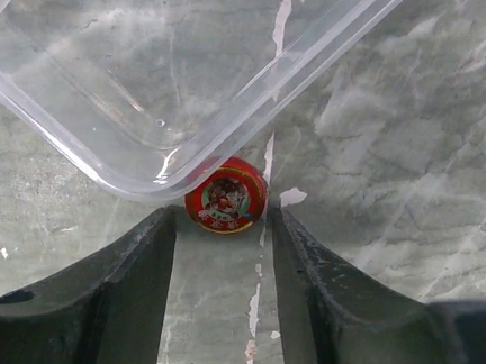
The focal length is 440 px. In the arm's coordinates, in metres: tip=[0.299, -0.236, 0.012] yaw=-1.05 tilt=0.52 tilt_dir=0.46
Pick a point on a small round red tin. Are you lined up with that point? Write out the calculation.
Small round red tin: pixel (225, 197)
Spot straight below the gripper: (244, 221)
Error right in the image: about -0.006 m
Error up in the image: about 0.009 m
Image right, in the arm's axes = (cos(yaw), sin(yaw)) = (cos(-1.05), sin(-1.05)) = (0.498, -0.867)
Image up, in the arm's axes = (-sin(yaw), cos(yaw)) = (0.867, 0.498)
Move = error right * image right + error up * image up = -0.006 * (0.498, -0.867) + 0.009 * (0.867, 0.498) = (0.005, 0.010) m
Target = tip + move = (0.299, -0.236) + (0.005, 0.010) = (0.304, -0.226) m
Length of the move = sqrt(0.005^2 + 0.010^2) = 0.011 m
Lined up (within 0.02 m)? 0.011 < 0.02, so yes
